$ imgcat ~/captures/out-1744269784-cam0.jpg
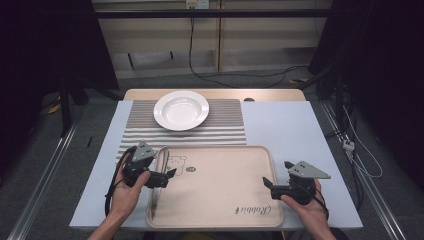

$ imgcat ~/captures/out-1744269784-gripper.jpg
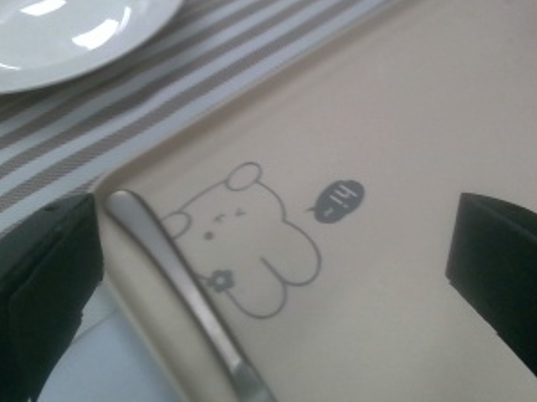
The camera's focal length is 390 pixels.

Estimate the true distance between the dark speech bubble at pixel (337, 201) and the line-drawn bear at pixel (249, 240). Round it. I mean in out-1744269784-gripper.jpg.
5 cm.
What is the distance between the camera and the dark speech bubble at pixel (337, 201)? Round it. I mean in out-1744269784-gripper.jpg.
20 cm.
